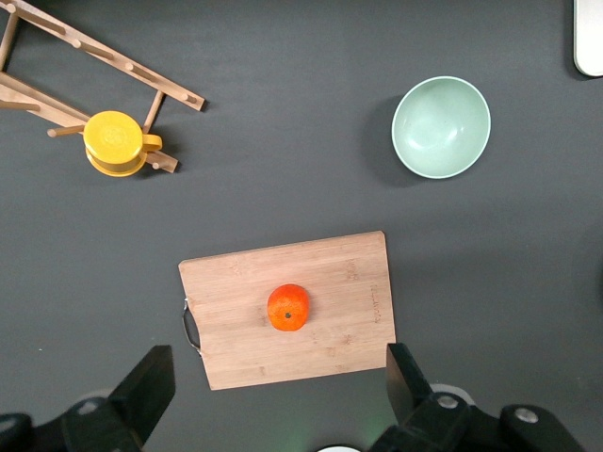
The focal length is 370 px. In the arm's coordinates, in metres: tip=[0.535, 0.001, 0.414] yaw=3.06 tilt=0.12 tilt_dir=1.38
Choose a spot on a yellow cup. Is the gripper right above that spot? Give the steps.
Yellow cup: at (118, 146)
Spot straight below the gripper: (301, 213)
Error right in the picture ≈ -0.222 m
Error up in the picture ≈ 0.108 m
Picture right, in the arm's axes = (cos(yaw), sin(yaw)) = (cos(3.06), sin(3.06)) = (-0.997, 0.082)
Picture up, in the arm's axes = (-sin(yaw), cos(yaw)) = (-0.082, -0.997)
Move = error right × picture right + error up × picture up = -0.222 × (-0.997, 0.082) + 0.108 × (-0.082, -0.997) = (0.212, -0.126) m
New position = tip + move = (0.535, 0.001) + (0.212, -0.126) = (0.747, -0.125) m
Distance to move = √(0.212² + (-0.126)²) = 0.247 m
Lined up (within 0.02 m)? 0.247 ≥ 0.02, so no
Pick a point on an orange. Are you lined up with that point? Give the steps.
Orange: at (289, 300)
Spot straight below the gripper: (301, 213)
Error right in the picture ≈ -0.018 m
Error up in the picture ≈ -0.121 m
Picture right, in the arm's axes = (cos(yaw), sin(yaw)) = (cos(3.06), sin(3.06)) = (-0.997, 0.082)
Picture up, in the arm's axes = (-sin(yaw), cos(yaw)) = (-0.082, -0.997)
Move = error right × picture right + error up × picture up = -0.018 × (-0.997, 0.082) + (-0.121) × (-0.082, -0.997) = (0.028, 0.119) m
New position = tip + move = (0.535, 0.001) + (0.028, 0.119) = (0.563, 0.120) m
Distance to move = √(0.028² + 0.119²) = 0.122 m
Lined up (within 0.02 m)? 0.122 ≥ 0.02, so no
